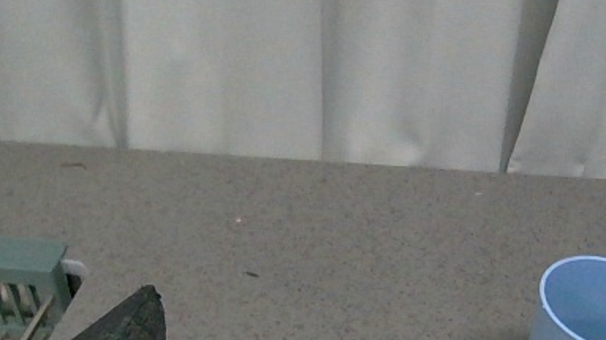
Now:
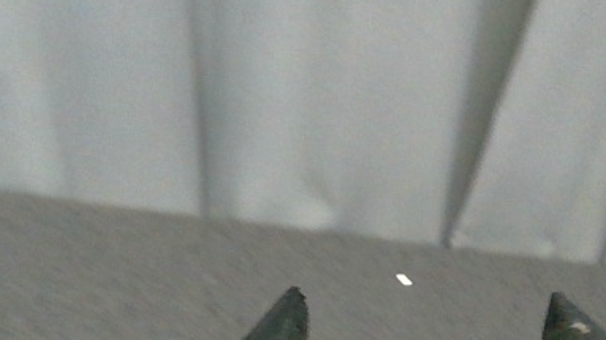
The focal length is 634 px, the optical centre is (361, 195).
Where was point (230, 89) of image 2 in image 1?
[346, 62]
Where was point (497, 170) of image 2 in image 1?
[540, 110]
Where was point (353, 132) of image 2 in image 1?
[435, 88]
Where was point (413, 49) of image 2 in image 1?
[479, 24]
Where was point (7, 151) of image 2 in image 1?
[180, 119]
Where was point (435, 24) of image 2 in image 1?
[494, 5]
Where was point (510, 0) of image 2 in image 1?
out of view
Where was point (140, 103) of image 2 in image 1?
[282, 76]
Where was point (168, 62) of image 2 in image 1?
[304, 44]
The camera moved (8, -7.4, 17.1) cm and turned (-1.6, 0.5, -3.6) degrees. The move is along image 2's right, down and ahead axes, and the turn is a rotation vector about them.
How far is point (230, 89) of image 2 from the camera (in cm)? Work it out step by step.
Same point in image 1: (346, 62)
Lens distortion: small
Corrected for the turn = (346, 62) rotated by (1.6, -0.5, 3.6) degrees = (349, 43)
Disparity in x = 349 − 230 = 119 px
Pixels from centre = 349 − 361 = -12 px
Depth = (focal length × move right − pixels from centre × move ahead) / disparity = (634 × 8 − (-12) × 17.1) / 119 = (5072 − (-205.2)) / 119 = 5277.2 / 119 = 44.3 cm
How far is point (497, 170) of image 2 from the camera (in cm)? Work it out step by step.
Same point in image 1: (540, 110)
Lens distortion: small
Corrected for the turn = (540, 110) rotated by (1.6, -0.5, 3.6) degrees = (540, 103)
Disparity in y = 103 − 170 = -67 px
Pixels from centre = 103 − 195 = -92 px
Depth = (focal length × move down − pixels from centre × move ahead) / disparity = (634 × (-7.4) − (-92) × 17.1) / (-67) = (-4691.6 − (-1573.2)) / (-67) = -3118.4 / (-67) = 46.5 cm
